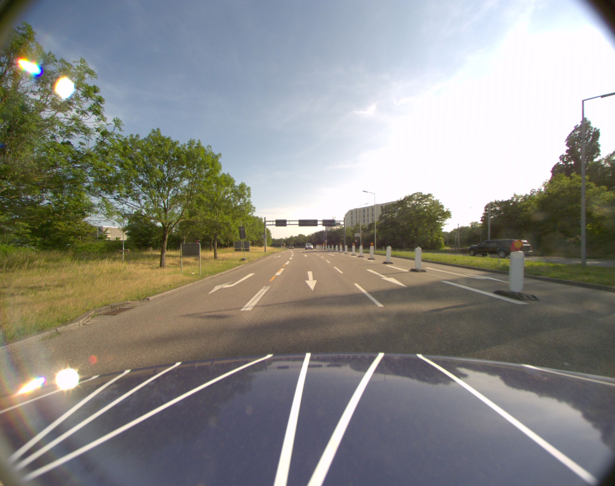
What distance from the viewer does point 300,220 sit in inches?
1866

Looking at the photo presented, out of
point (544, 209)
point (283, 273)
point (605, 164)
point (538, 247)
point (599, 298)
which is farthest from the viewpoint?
point (605, 164)

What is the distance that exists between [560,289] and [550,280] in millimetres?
1052

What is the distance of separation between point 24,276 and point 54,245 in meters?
21.4

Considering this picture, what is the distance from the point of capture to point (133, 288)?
8208 mm

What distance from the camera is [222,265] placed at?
17467 mm

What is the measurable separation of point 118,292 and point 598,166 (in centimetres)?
6151

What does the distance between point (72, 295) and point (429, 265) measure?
57.3 feet

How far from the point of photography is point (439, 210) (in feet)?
143

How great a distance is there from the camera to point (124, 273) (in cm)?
1176

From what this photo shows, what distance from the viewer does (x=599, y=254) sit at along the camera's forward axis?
21187 millimetres

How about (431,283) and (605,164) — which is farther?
(605,164)

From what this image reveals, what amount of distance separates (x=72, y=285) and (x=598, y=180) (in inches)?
2388

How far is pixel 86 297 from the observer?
6.91 meters

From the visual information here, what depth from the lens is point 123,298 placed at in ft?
22.0

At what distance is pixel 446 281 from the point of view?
862 centimetres

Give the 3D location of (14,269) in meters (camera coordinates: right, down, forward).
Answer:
(-18.21, 1.50, 13.36)

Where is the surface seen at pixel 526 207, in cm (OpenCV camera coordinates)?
(3352, -585, 3318)

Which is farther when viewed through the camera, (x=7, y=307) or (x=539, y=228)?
(x=539, y=228)

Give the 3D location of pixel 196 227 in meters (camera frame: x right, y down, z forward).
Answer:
(-14.28, -2.24, 27.43)

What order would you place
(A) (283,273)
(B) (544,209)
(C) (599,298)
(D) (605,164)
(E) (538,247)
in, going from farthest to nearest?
(D) (605,164) > (B) (544,209) > (E) (538,247) > (A) (283,273) > (C) (599,298)

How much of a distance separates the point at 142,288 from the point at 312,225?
40.5m

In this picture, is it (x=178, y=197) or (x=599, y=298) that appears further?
(x=178, y=197)
